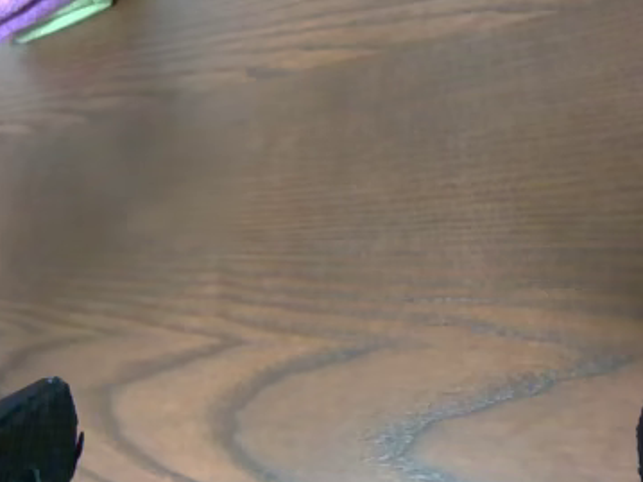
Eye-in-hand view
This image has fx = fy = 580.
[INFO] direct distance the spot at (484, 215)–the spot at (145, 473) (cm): 22.1
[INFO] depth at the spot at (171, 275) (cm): 36.4
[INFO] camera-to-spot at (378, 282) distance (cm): 28.8
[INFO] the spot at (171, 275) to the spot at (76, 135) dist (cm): 19.5
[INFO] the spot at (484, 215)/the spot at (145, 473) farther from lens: spot at (145, 473)
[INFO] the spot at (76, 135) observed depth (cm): 48.4
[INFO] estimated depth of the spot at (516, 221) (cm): 26.3
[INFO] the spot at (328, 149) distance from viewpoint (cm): 33.8
